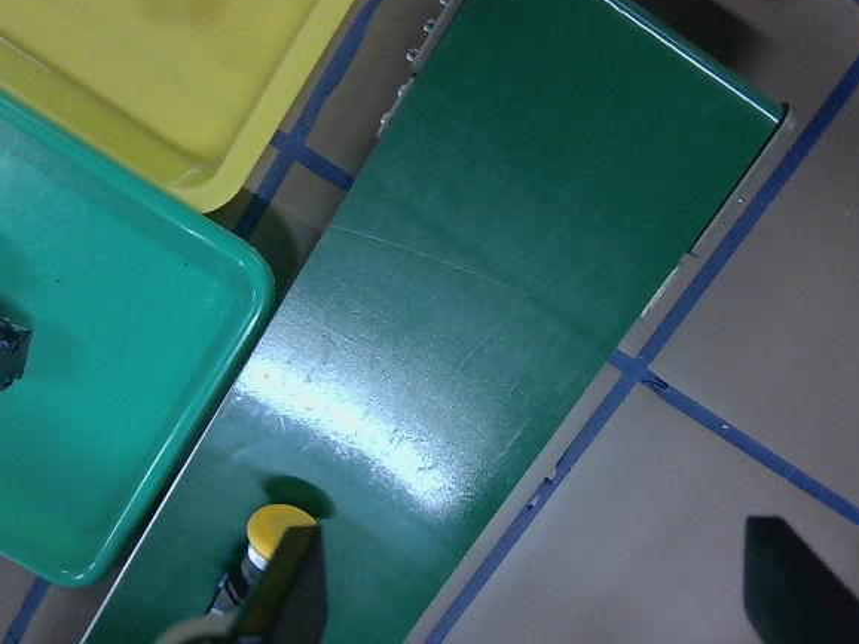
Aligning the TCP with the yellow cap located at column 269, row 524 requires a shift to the left.
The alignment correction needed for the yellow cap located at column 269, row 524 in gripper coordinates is 119 millimetres to the left and 84 millimetres down.
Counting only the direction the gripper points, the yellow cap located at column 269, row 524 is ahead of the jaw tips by 183 millimetres.
